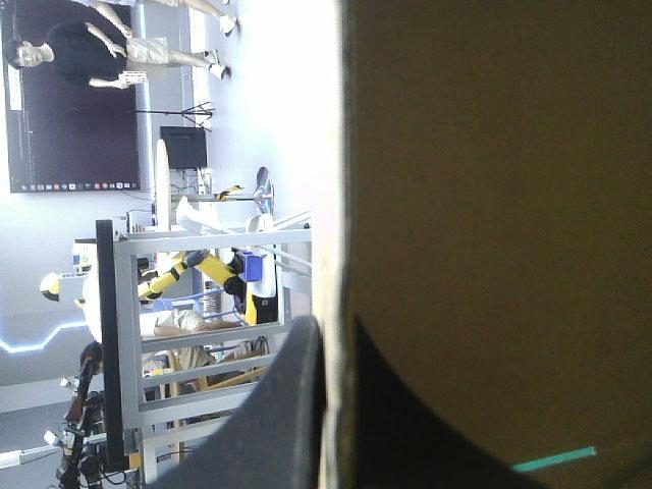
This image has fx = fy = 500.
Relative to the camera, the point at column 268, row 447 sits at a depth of 0.067 meters.
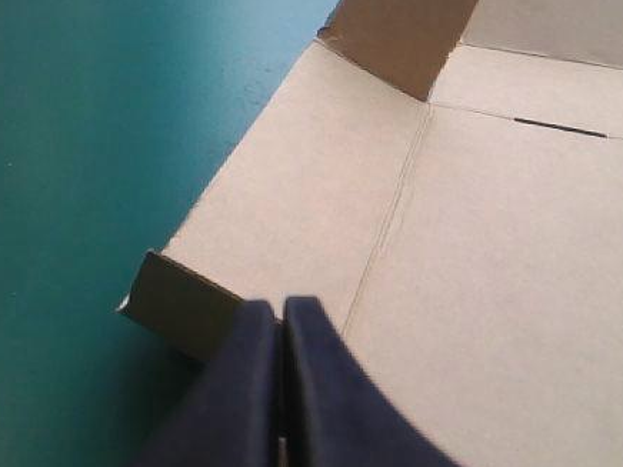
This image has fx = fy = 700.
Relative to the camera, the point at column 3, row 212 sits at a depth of 0.414 meters.
